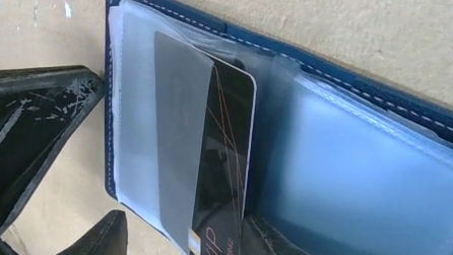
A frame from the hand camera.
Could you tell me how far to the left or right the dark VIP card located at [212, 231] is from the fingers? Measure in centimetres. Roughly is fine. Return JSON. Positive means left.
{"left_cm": -1}
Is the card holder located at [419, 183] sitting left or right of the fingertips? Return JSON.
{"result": "right"}
